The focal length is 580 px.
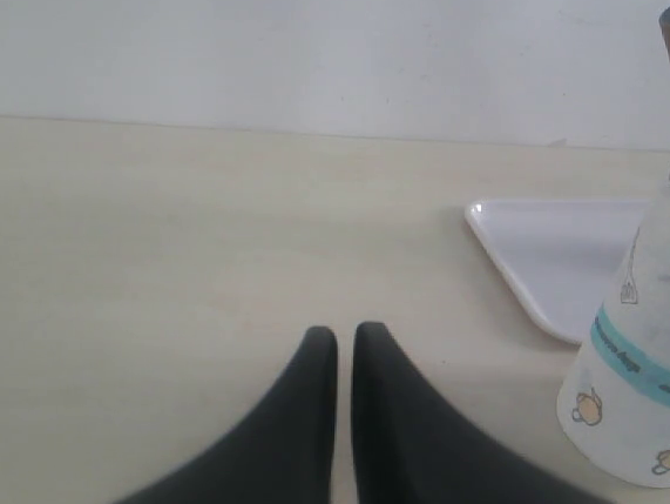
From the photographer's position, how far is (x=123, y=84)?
2.101 feet

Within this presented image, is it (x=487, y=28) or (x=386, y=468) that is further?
(x=487, y=28)

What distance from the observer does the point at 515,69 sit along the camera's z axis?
2.146 feet

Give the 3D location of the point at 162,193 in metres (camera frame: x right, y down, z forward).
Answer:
(-0.158, -0.054, 0.534)

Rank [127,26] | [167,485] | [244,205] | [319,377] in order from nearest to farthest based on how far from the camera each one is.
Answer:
1. [167,485]
2. [319,377]
3. [244,205]
4. [127,26]

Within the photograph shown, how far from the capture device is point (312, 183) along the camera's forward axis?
1.886 ft

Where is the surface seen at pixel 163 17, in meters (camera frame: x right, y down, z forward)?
(-0.178, -0.244, 0.602)

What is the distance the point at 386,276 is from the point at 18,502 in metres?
0.275

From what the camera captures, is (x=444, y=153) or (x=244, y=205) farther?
(x=444, y=153)

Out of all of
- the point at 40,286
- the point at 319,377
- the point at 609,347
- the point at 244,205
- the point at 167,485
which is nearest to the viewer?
the point at 167,485

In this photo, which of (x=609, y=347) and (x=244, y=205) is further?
(x=244, y=205)

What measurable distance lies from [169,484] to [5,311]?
0.381 meters

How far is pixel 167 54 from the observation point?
625mm

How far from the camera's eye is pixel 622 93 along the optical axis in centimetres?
67.7

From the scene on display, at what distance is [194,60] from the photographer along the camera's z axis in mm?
629

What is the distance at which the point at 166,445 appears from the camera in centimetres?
31.1

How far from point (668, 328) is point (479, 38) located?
45.1 centimetres

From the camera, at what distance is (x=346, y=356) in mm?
113

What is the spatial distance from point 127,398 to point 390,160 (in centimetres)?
39.9

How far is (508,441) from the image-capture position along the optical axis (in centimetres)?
33.0

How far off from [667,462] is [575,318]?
0.437 ft

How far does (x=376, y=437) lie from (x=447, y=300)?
362mm

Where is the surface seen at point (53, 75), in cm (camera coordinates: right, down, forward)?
(-30.4, -19.0, 63.2)
